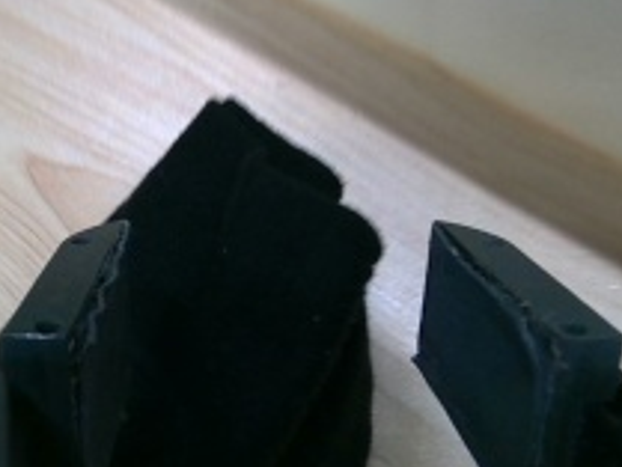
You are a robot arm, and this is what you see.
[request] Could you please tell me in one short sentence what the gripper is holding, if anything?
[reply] It doesn't appear to be gripping anything, though a soft black item lies between its fingers.
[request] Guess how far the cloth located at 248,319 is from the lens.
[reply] 14.2 centimetres.
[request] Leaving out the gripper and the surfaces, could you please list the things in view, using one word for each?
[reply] Cloth
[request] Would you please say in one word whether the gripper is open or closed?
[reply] Open
